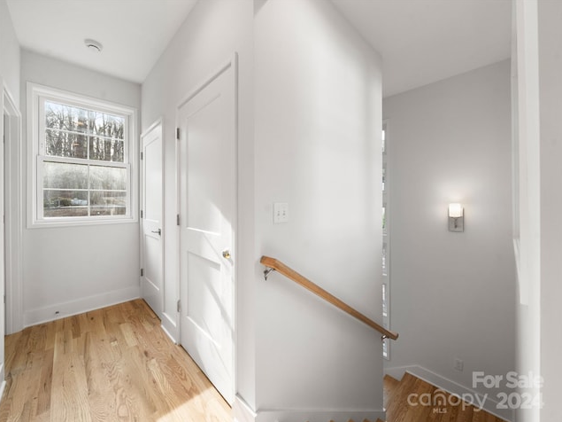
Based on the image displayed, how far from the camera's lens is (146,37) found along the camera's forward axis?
2433 millimetres

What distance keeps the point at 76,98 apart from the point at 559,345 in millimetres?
4000

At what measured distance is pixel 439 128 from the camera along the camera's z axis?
2955 mm

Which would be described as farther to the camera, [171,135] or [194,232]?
[171,135]

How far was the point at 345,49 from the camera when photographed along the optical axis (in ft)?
6.48

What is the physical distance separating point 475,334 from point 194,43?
3.80 m

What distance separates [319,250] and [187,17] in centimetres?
217

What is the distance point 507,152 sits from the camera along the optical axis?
2.55 metres

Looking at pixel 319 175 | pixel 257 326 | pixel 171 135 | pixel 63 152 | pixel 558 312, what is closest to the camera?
pixel 558 312

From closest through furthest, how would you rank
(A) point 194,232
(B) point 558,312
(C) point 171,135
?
1. (B) point 558,312
2. (A) point 194,232
3. (C) point 171,135

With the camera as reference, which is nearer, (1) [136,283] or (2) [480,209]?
(2) [480,209]

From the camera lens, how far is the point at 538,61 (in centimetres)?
50

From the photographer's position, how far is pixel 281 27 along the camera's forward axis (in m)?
1.50

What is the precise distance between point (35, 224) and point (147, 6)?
2.36 metres

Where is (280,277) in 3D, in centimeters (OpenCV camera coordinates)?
(-1, 37, 149)

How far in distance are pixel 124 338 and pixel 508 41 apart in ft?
14.0

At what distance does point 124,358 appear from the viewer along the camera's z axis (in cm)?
208

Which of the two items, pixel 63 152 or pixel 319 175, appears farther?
pixel 63 152

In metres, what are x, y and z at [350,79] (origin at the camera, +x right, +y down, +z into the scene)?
(0.54, -1.01, 2.00)

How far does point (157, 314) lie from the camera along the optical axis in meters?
2.86

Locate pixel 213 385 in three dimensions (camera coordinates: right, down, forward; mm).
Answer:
(-460, 1189, 1787)

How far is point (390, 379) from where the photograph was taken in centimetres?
330

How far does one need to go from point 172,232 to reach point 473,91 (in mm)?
3342
